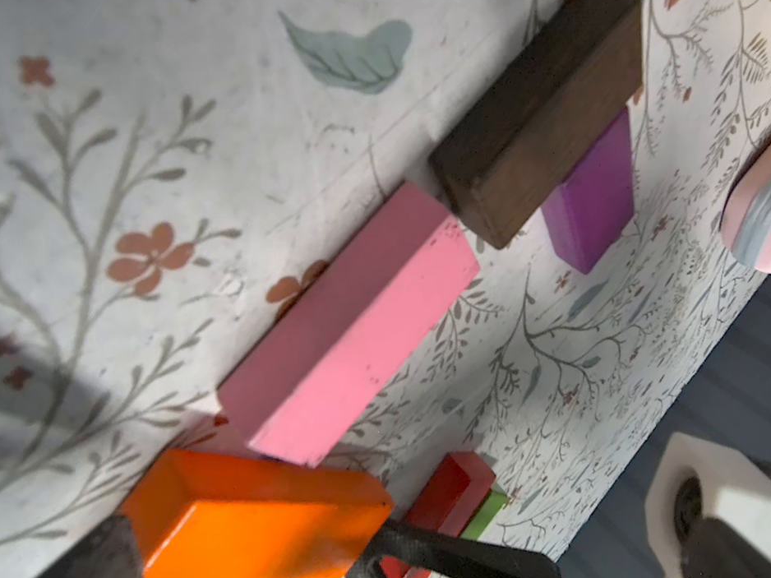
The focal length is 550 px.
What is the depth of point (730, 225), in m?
0.347
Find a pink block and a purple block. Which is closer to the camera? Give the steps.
Pink block: pixel (299, 388), depth ~ 11.1 cm
Purple block: pixel (590, 206), depth ~ 16.8 cm
Depths: 11.1 < 16.8
Answer: pink block
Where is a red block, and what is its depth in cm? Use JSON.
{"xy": [458, 487], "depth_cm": 22.5}
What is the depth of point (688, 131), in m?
0.238
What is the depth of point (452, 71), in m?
0.118
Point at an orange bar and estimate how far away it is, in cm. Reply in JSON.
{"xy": [245, 529], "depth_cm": 12.3}
